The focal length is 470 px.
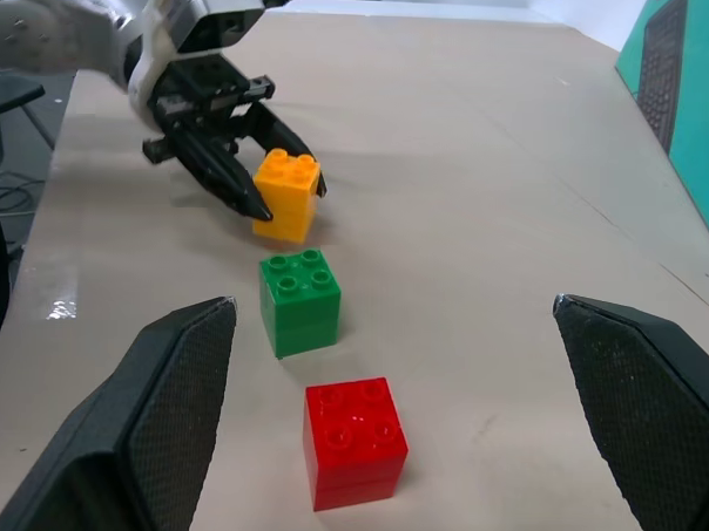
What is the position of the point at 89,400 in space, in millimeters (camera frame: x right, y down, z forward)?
(-36, 18, 62)

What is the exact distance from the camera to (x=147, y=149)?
27.1 centimetres

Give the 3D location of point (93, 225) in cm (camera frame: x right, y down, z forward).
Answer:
(-15.5, -2.4, 27.3)

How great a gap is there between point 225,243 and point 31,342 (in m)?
0.108

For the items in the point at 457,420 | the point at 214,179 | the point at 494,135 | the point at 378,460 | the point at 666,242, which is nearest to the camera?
the point at 378,460

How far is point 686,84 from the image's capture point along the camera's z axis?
427 millimetres

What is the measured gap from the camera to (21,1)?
25.5cm

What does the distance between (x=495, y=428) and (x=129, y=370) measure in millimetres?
174

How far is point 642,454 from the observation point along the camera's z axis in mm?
73

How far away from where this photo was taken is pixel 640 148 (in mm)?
450

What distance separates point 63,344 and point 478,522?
0.630ft

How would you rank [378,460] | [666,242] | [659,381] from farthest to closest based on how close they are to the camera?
1. [666,242]
2. [378,460]
3. [659,381]

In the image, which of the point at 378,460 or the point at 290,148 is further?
the point at 290,148

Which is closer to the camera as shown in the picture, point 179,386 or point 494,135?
point 179,386

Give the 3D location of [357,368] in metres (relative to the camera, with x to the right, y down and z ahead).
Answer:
(0.001, 0.049, 0.219)

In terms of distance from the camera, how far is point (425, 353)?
0.230 meters

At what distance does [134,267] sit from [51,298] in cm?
4.1

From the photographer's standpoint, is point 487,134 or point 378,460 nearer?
point 378,460

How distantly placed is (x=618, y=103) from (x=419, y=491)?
53.0 cm

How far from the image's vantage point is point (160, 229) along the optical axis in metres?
0.277

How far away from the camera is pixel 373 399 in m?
0.161

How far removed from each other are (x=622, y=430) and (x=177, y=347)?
0.074m

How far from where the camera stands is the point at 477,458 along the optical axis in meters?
0.190
